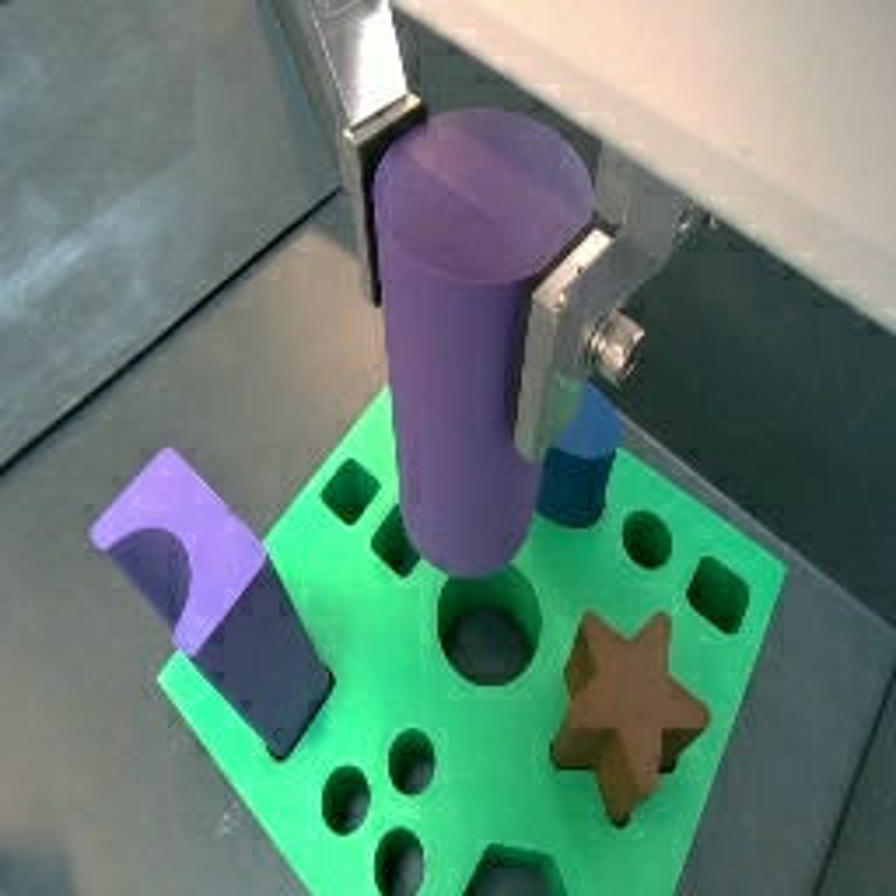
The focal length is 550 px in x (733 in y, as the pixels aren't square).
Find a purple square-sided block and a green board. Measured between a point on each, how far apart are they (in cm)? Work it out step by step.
Purple square-sided block: at (204, 572), depth ≈ 18.3 cm
Green board: at (379, 617), depth ≈ 27.9 cm
Difference across the image ≈ 5.9 cm
Depth difference = 27.9 - 18.3 = 9.6 cm
Total distance = sqrt(difference across the image^2 + depth difference^2) = sqrt(5.9^2 + 9.6^2) = 11.3 cm
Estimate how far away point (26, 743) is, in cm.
31.0
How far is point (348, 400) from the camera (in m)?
0.41
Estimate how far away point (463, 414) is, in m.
0.14
